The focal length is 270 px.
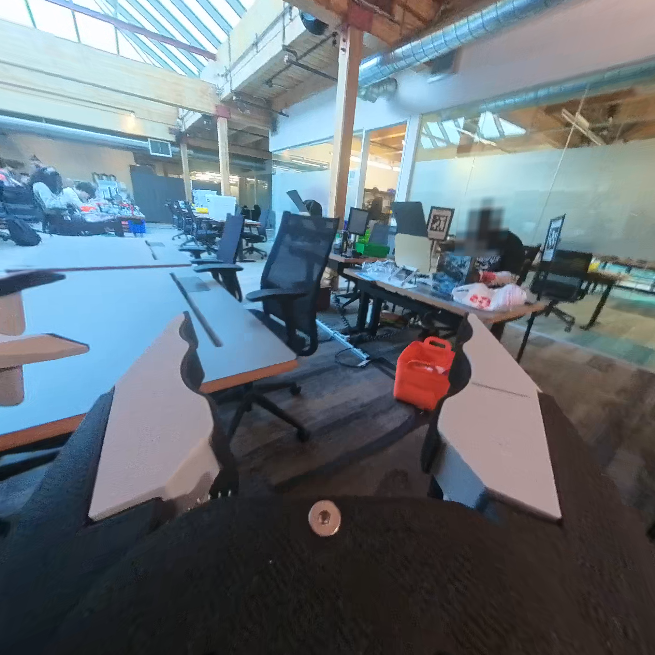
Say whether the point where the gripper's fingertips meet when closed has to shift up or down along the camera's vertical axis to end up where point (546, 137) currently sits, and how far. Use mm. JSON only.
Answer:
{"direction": "up", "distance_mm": 1969}

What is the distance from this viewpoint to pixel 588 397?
6.738 feet

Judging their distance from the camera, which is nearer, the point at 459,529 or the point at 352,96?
the point at 459,529

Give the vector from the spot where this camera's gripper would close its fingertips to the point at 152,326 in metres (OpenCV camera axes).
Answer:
(-0.535, 0.011, 0.689)

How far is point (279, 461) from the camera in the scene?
1294 millimetres

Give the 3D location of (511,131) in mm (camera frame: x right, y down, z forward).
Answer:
(2077, -2212, 3107)

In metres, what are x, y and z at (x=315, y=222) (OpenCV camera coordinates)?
(-0.057, -0.497, 1.301)

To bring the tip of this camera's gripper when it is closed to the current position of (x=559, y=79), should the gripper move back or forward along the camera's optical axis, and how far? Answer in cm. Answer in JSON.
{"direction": "forward", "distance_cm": 248.5}

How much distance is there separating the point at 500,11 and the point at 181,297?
10.785ft

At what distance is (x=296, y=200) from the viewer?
2743 millimetres

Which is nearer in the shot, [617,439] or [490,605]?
[490,605]

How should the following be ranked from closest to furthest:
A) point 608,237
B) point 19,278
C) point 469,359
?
1. point 469,359
2. point 19,278
3. point 608,237

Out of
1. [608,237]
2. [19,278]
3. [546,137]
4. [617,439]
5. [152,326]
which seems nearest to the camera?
[19,278]

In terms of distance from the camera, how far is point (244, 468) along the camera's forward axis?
48.74 inches

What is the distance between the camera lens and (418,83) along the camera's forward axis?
3.781 m

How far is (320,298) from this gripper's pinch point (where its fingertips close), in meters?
3.107

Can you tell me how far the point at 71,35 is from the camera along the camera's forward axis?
14.851 ft

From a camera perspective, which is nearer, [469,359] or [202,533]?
[202,533]

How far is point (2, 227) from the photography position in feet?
15.445

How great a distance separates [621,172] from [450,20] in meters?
2.080

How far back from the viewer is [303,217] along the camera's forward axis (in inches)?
54.04

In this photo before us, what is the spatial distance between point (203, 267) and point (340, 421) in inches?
43.22

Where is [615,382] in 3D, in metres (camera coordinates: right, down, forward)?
(2.398, 0.461, 2.284)

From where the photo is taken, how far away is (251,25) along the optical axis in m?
4.467

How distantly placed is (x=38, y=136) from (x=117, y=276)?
6230 mm

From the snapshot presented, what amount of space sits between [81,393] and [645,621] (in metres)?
0.741
